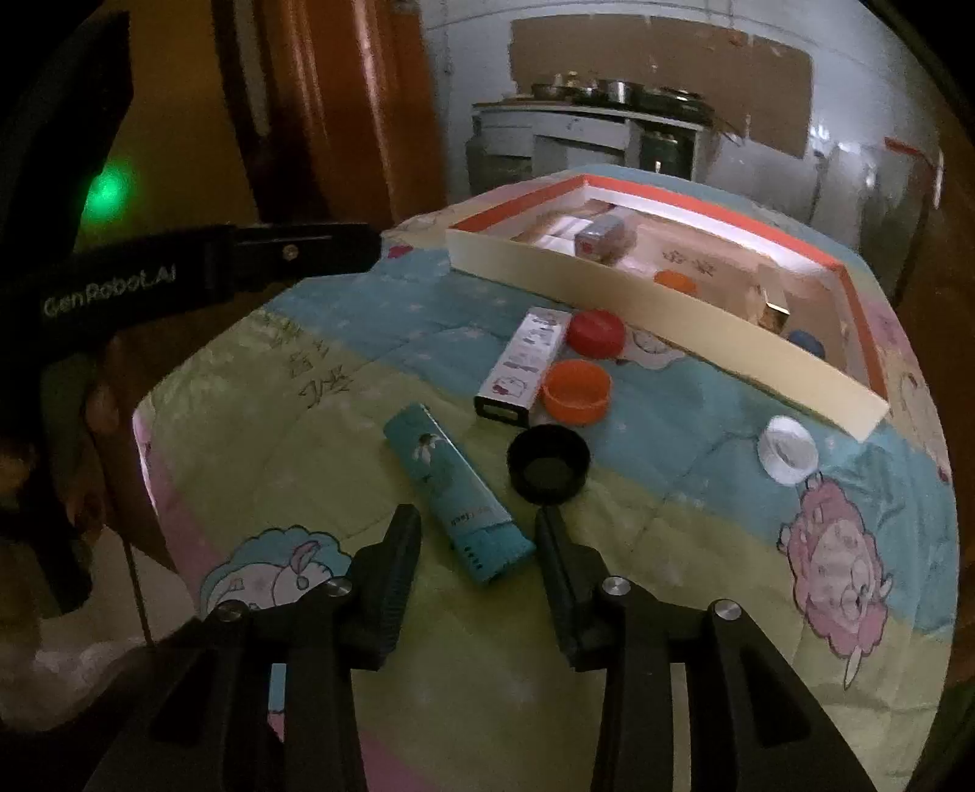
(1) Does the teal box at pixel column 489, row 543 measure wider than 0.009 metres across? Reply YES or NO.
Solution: YES.
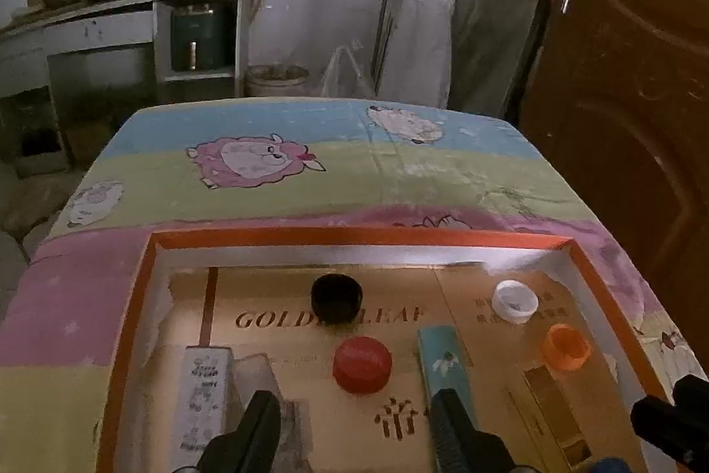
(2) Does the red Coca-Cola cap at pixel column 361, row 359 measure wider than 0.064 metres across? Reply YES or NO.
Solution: NO.
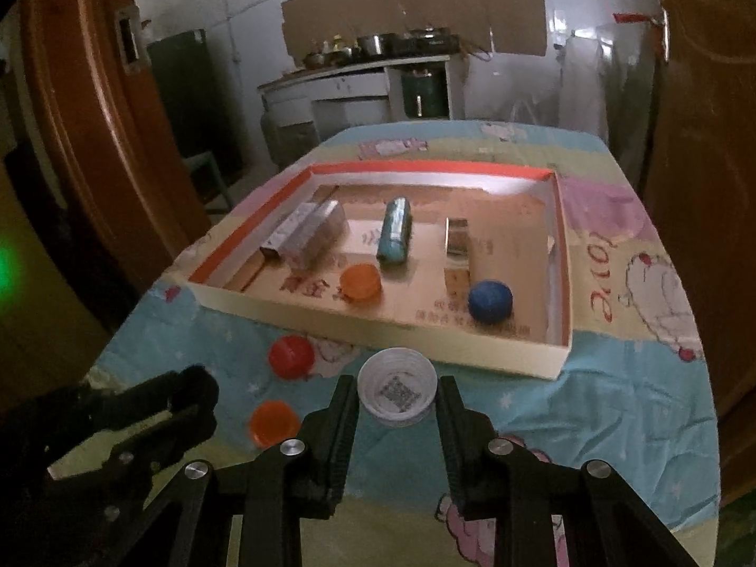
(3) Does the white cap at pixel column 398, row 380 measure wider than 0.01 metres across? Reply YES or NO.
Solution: YES.
